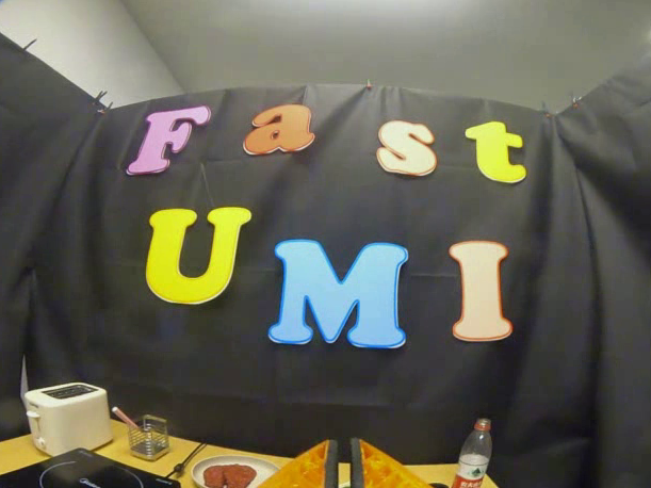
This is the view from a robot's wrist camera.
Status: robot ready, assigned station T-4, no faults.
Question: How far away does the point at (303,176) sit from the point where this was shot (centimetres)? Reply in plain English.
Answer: The camera sees the point at (303,176) at a depth of 103.7 centimeters.

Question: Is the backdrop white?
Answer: No, it's black.

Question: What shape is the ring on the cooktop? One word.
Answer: Circle

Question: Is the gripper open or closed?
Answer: Almost closed, with a narrow gap.

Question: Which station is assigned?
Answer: The assigned station is T-4.

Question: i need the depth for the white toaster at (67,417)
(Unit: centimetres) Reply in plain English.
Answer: The camera sees the white toaster at (67,417) at a depth of 48.9 centimeters.

